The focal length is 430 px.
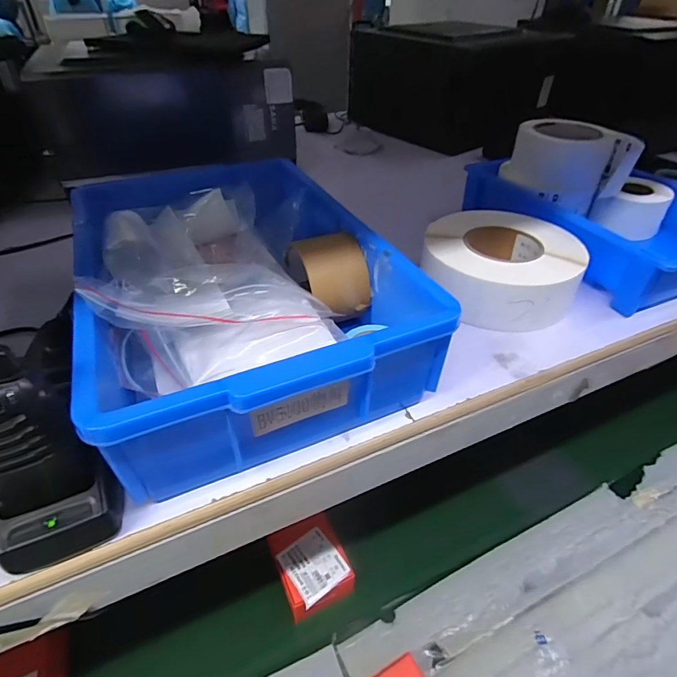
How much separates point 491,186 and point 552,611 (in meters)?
0.602

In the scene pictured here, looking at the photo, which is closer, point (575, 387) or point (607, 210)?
point (575, 387)

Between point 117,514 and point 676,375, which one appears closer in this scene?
point 117,514

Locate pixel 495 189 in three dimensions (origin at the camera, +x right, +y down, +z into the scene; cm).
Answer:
(21.6, -20.4, 59.5)

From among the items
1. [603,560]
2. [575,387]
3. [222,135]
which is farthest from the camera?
[222,135]

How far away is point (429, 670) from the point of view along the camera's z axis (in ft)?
1.820

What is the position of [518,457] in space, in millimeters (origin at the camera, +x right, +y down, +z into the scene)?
(327, 216, 787)

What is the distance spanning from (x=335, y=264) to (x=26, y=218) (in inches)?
22.97

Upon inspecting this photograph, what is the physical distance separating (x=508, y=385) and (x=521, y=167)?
335 mm

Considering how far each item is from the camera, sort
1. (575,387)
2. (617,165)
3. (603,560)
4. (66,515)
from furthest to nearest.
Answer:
(603,560) → (617,165) → (575,387) → (66,515)

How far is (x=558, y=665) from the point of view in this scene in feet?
1.849

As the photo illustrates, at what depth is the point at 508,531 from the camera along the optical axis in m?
0.777

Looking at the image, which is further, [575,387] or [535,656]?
[535,656]

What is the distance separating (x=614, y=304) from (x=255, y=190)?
1.367 feet

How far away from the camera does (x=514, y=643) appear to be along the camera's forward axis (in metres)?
0.581

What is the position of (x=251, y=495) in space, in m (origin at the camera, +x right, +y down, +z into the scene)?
(-0.060, 0.108, 0.298)

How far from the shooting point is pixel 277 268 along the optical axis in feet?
1.348

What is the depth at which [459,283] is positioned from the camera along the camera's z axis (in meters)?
0.428

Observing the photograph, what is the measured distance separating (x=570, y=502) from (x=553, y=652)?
25.0 centimetres

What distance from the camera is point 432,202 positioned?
2.885ft

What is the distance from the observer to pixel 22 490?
251 mm

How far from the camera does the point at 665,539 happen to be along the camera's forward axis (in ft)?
2.236

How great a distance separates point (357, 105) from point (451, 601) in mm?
951
